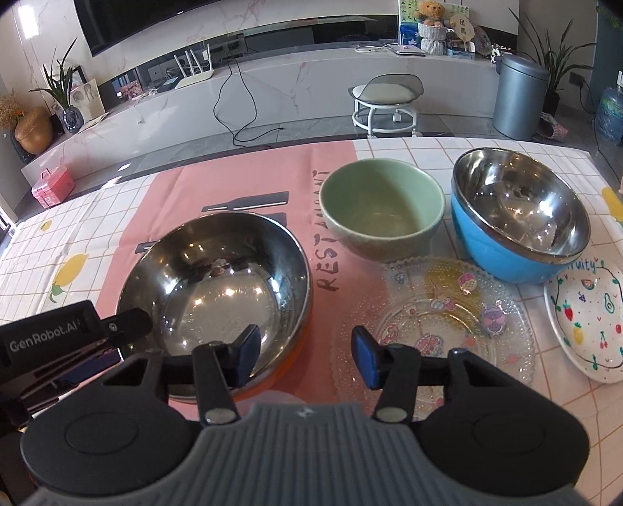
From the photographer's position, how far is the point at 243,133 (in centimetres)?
130.0

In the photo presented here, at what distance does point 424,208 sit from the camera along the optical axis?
0.228 m

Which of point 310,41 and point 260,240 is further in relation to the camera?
point 310,41

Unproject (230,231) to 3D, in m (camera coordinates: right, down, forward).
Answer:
(-0.050, -0.020, 0.188)

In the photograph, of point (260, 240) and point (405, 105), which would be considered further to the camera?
point (405, 105)

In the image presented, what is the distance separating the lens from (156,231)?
30.5cm

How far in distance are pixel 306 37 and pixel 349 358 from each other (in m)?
1.549

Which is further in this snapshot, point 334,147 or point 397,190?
point 334,147

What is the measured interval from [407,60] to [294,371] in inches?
52.97

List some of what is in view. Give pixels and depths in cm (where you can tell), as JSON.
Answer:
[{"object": "orange steel-lined bowl", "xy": [218, 280], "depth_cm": 19.7}, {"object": "clear glass plate", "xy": [435, 323]}, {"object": "green bowl", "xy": [384, 214], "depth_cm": 25.4}, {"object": "small white plate", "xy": [272, 399]}, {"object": "blue steel-lined bowl", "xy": [520, 217], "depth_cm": 19.5}, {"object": "white fruit plate", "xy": [587, 318]}]

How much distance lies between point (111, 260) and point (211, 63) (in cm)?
137.7

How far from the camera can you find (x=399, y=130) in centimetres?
104.0

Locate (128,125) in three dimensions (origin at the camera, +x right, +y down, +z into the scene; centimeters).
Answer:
(-97.0, -74.2, 124.4)

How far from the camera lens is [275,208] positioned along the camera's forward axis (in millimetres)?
297

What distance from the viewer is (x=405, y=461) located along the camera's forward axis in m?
0.041

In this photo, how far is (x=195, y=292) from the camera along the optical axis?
0.193m

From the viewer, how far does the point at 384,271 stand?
227 mm

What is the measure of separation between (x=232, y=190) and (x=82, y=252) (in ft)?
0.755
